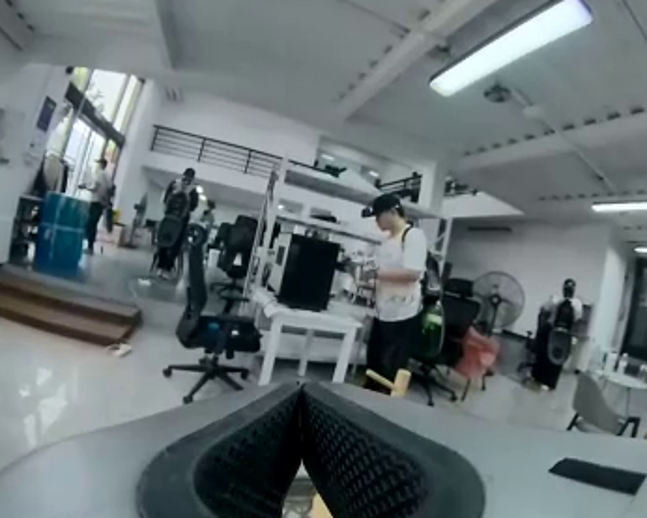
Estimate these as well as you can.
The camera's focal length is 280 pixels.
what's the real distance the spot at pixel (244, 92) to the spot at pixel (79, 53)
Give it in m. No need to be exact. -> 1.9m
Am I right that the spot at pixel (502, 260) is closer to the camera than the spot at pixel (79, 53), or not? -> no
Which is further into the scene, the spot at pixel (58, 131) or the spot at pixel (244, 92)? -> the spot at pixel (58, 131)
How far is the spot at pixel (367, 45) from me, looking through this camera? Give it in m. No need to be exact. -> 1.9m
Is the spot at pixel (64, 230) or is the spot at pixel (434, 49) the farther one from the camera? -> the spot at pixel (64, 230)
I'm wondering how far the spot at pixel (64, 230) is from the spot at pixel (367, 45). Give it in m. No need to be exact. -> 3.8m
